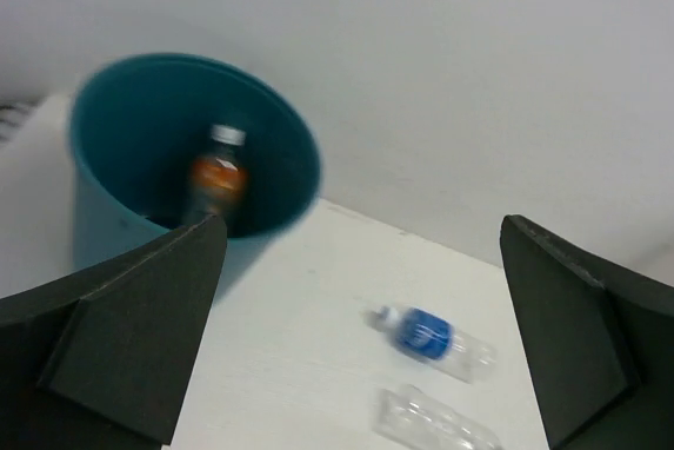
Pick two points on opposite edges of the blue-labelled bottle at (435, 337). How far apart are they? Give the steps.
True span ≈ 7.0 cm
Edge pixels: (424, 360), (445, 320)
Apparent span = √((445 − 424)² + (360 − 320)²) = 45 px
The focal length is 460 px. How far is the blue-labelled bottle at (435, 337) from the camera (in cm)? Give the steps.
Depth = focal length × true span ÷ apparent span = 460 × 7.0 ÷ 45 = 71.6 cm
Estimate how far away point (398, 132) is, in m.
0.74
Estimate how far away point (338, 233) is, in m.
0.81
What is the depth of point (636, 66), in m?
0.65
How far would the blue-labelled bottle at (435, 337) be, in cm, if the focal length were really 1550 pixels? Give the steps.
Depth = focal length × true span ÷ apparent span = 1550 × 7.0 ÷ 45 = 241.1 cm
